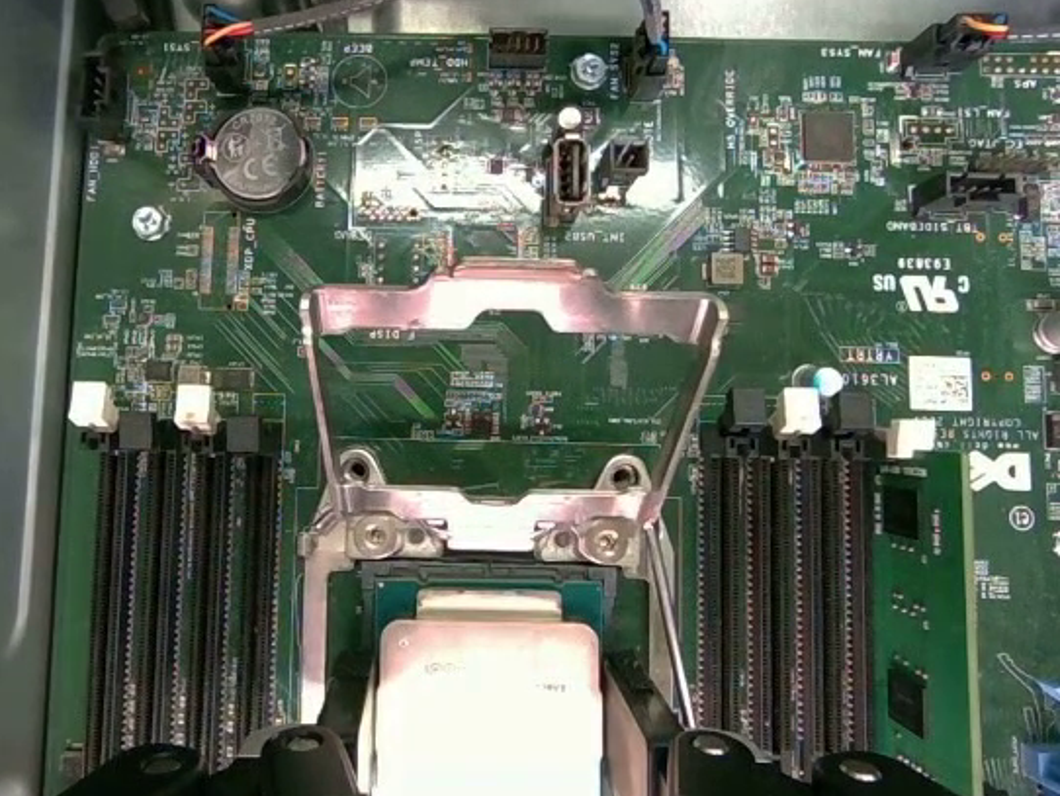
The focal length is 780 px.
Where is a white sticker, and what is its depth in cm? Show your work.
Pixel: (939, 382)
Opposite edges: (910, 384), (971, 384)
Size in the image = 971 - 910 = 61 px
True size ≈ 1.3 cm
Depth = focal length × true size / size in the image = 780 × 1.3 / 61 = 16.6 cm
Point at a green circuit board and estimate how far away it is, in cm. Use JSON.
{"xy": [789, 147], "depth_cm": 16.6}
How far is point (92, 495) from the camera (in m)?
0.161
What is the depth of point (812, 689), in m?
0.153
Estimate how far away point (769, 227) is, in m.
0.165
